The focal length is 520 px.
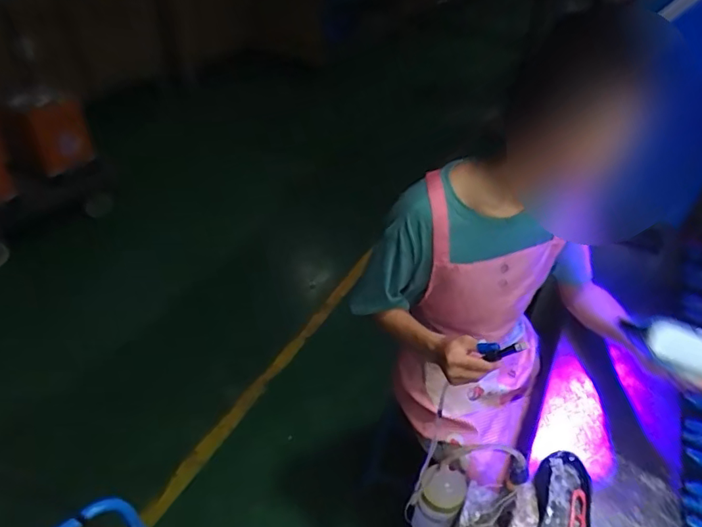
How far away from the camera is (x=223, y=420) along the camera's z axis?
1763mm

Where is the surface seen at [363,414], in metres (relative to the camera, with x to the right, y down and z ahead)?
(0.046, 0.487, 1.647)

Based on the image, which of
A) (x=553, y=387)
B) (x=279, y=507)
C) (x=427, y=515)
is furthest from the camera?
(x=279, y=507)

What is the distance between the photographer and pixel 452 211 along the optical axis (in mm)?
862

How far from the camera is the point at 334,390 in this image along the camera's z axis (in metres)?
1.76

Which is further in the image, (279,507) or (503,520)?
(279,507)

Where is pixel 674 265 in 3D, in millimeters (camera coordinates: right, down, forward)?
(915, 8, 1397)

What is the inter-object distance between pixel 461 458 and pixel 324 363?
2.916 ft

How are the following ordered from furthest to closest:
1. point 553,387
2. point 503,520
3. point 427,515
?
1. point 553,387
2. point 427,515
3. point 503,520

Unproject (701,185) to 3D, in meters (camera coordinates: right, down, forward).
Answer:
(1.029, -0.227, 1.454)

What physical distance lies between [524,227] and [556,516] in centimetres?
48.5

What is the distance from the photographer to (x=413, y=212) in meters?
0.90

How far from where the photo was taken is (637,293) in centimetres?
147.5

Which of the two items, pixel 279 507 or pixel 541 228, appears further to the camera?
pixel 279 507

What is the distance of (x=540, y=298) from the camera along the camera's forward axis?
1.66m

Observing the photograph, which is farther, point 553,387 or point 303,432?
point 303,432

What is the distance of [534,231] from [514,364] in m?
0.34

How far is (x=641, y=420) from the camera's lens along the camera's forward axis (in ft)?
2.96

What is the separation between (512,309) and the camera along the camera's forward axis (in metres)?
1.01

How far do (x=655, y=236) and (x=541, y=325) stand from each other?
489 millimetres

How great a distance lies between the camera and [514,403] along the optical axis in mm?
1142

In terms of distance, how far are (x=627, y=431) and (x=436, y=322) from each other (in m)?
0.41

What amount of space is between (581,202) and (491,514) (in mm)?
989
